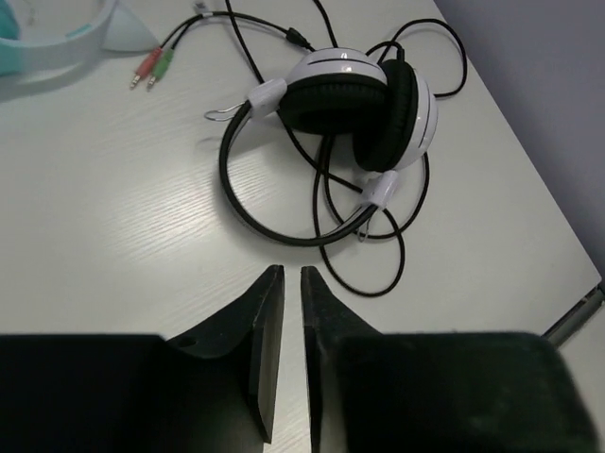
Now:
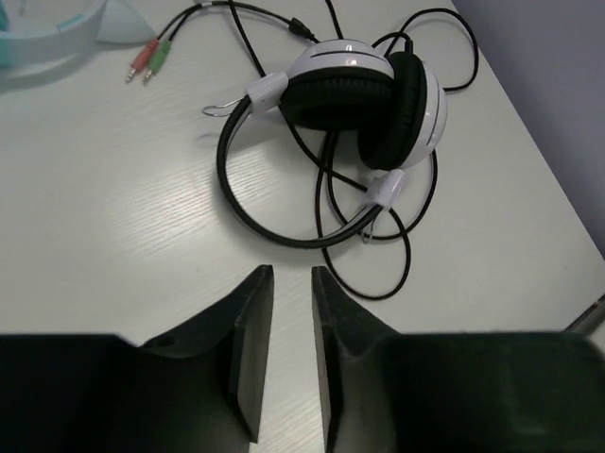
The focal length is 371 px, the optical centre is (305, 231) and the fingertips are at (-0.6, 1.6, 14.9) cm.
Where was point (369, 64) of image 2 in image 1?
[363, 71]
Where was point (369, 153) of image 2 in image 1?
[363, 156]
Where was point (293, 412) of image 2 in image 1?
[302, 413]
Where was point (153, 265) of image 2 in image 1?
[155, 265]
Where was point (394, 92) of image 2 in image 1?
[387, 97]
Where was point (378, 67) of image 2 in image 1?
[372, 74]
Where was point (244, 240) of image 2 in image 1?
[245, 239]
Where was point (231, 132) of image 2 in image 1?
[232, 136]
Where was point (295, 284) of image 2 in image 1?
[294, 281]
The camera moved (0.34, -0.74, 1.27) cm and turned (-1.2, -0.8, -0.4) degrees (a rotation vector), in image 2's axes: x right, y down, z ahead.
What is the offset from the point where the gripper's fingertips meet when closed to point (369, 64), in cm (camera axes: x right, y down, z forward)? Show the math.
In image 1: (363, 71)
Lens distortion: small
With the camera's turn undone = (363, 71) rotated by (1.2, 0.8, 0.4) degrees = (370, 62)
Disparity in y = 62 - 64 = -2 px, too small to triangulate
Depth by eye ≈ 28.3 cm
Right of the camera ≈ 4.9 cm
Down from the camera ≈ -12.9 cm
From the fingertips = (right, down, depth) - fingertips = (4.9, -12.9, 28.3) - (-0.6, 1.6, 14.9) = (5.5, -14.5, 13.4) cm
Would the fingertips close on that exact spot? no
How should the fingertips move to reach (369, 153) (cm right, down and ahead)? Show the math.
In image 1: (363, 156)
Lens distortion: small
With the camera's turn undone = (363, 156) rotated by (1.2, 0.8, 0.4) degrees = (369, 148)
Disparity in y = 148 - 153 = -5 px, too small to triangulate
Depth by eye ≈ 33.0 cm
Right of the camera = (x - centre x) × depth / focal length = (369 - 305) × 33.0 / 371 = 5.7 cm
Down from the camera = (y - centre y) × depth / focal length = (153 - 231) × 33.0 / 371 = -6.9 cm
From the fingertips = (right, down, depth) - fingertips = (5.7, -6.9, 33.0) - (-0.6, 1.6, 14.9) = (6.3, -8.5, 18.1) cm
Would the fingertips close on that exact spot? no
